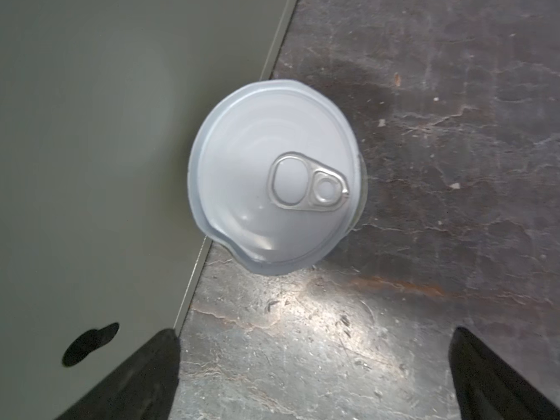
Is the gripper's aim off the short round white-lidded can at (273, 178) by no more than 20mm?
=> no
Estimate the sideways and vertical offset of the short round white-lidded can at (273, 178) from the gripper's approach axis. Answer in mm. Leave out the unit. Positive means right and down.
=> -15, -38
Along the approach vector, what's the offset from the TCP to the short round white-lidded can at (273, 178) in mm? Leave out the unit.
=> 44
